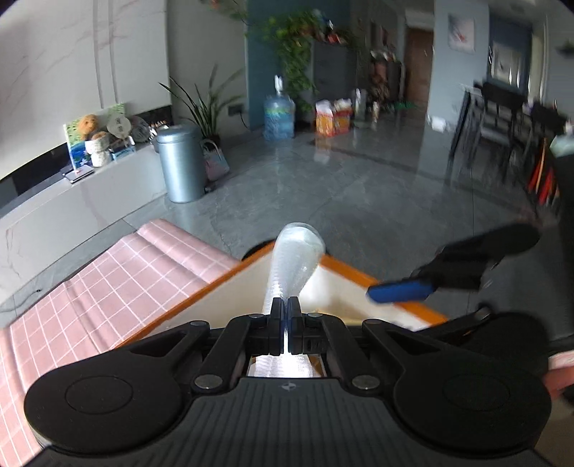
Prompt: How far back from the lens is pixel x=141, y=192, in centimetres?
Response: 133.3cm

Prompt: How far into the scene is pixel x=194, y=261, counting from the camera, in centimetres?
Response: 39.9cm

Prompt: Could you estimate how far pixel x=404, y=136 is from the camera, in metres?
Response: 2.612m

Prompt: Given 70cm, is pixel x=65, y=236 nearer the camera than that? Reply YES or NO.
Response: NO

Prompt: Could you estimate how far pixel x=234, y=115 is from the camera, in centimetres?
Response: 203.9cm

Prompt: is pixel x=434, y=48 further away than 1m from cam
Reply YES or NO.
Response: YES

